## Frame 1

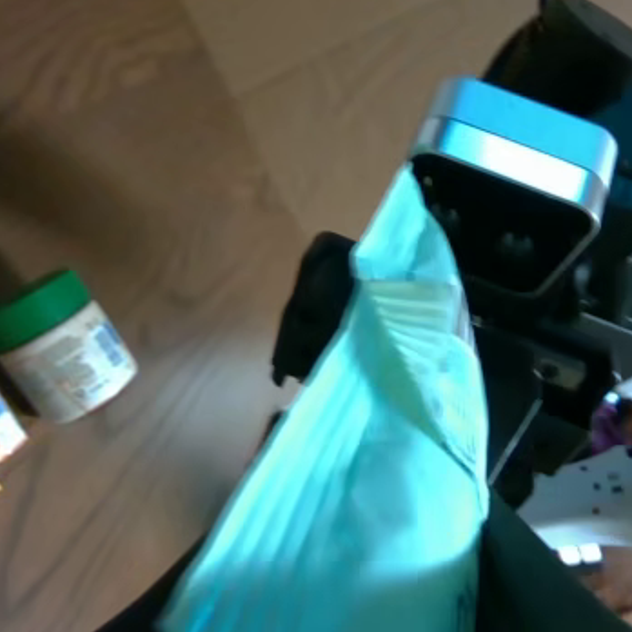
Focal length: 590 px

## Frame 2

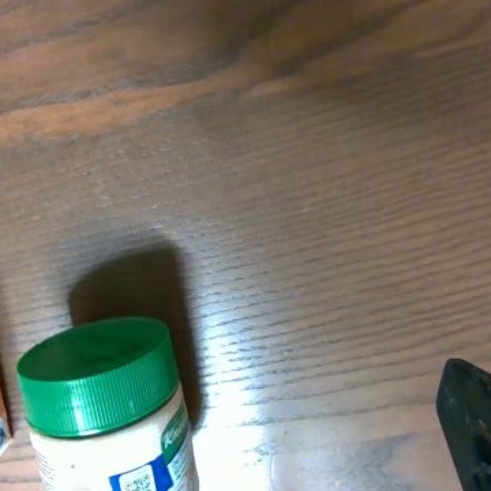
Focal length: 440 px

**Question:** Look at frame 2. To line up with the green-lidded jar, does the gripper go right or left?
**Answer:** left

